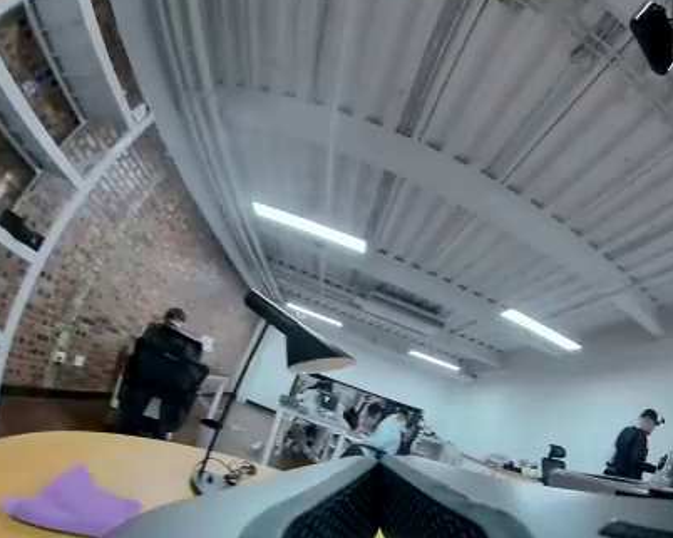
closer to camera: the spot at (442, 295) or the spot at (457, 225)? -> spot at (457, 225)
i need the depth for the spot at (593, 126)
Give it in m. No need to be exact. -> 1.2
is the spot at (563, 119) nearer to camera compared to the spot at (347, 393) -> yes
